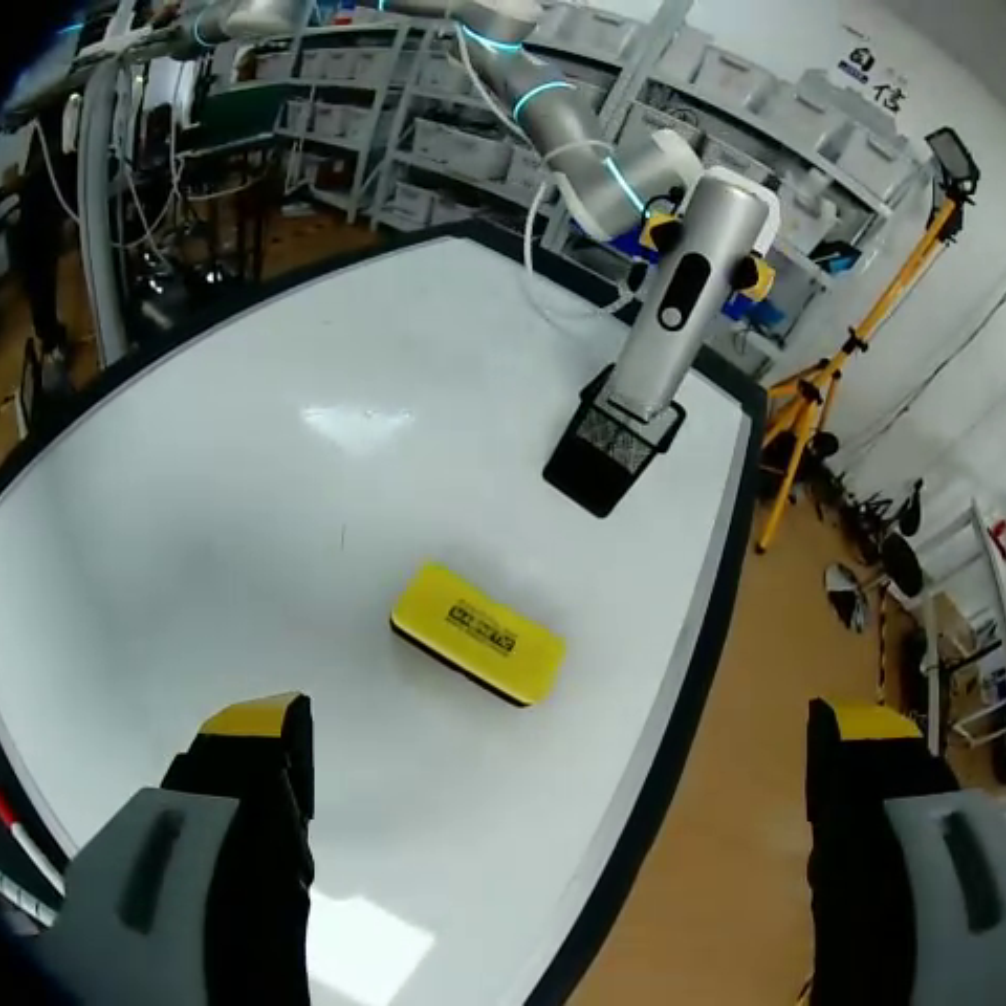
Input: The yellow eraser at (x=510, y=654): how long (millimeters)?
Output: about 109 millimeters
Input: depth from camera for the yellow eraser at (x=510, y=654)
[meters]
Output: about 0.264 meters
